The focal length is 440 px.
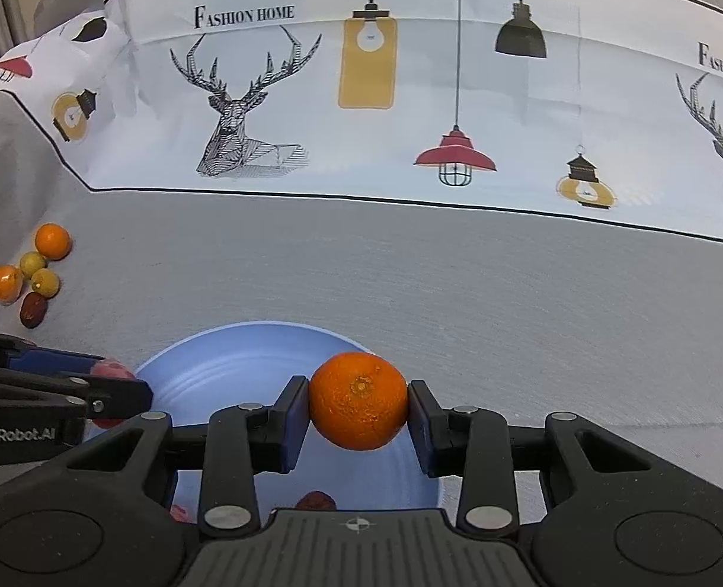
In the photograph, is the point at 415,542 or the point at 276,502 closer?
the point at 415,542

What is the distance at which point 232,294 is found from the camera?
1.080 feet

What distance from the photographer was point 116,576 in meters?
0.040

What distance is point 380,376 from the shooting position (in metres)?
0.137

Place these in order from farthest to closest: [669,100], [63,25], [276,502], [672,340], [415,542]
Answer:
1. [63,25]
2. [669,100]
3. [672,340]
4. [276,502]
5. [415,542]

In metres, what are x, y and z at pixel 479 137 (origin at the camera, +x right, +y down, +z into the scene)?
(0.123, -0.162, 0.430)

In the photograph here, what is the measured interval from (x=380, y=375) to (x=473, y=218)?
0.275 meters

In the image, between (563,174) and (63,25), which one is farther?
(63,25)

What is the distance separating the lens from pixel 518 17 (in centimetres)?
39.2

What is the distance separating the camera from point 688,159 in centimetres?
39.3

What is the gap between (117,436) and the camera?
78mm

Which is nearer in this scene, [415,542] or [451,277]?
[415,542]

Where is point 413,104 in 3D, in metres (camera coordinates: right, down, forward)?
(0.056, -0.201, 0.441)

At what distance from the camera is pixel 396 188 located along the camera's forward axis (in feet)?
1.357

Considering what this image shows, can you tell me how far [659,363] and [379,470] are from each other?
0.693ft

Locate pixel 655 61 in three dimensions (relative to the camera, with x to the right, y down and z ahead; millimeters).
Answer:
(340, -265, 375)

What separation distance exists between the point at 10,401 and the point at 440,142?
1.403ft

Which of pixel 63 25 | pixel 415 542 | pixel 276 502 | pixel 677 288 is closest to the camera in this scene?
pixel 415 542

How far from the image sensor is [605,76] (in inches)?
15.51

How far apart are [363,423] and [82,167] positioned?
0.490m

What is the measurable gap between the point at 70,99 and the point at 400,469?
0.516 m

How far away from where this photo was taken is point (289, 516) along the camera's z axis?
58 millimetres

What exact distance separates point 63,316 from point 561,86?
0.538 m
